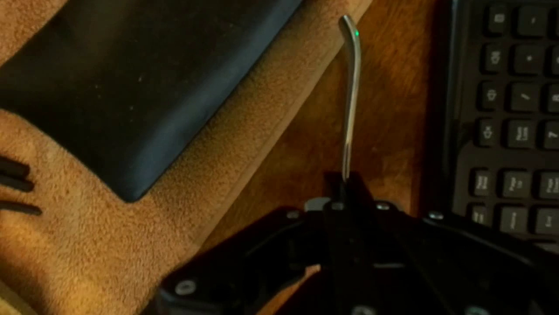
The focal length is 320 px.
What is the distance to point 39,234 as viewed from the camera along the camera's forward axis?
206mm

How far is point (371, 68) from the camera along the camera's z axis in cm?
18.8

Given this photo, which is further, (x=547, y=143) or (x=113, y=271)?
(x=113, y=271)

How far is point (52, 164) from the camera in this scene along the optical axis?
20.0 cm

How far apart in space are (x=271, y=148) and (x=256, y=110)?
25 millimetres

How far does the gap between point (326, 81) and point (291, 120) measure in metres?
0.031

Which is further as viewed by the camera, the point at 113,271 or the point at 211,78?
the point at 113,271

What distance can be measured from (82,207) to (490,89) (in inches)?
9.57

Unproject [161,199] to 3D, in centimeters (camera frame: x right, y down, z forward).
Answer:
(-7.5, 2.5, 19.9)

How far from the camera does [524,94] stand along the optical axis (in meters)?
0.167

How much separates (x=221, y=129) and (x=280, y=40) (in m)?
0.063

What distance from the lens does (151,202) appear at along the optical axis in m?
0.200

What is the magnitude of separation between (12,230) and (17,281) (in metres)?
0.034

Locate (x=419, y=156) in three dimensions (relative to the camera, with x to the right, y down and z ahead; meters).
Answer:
(0.080, -0.001, 0.188)

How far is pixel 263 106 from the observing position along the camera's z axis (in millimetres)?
192

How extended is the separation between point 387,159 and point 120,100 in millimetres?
157

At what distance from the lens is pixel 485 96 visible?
16.6 centimetres

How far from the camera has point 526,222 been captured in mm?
174

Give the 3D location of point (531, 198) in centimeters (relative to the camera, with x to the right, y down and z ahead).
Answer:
(13.4, 2.2, 17.3)

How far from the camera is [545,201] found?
173 millimetres
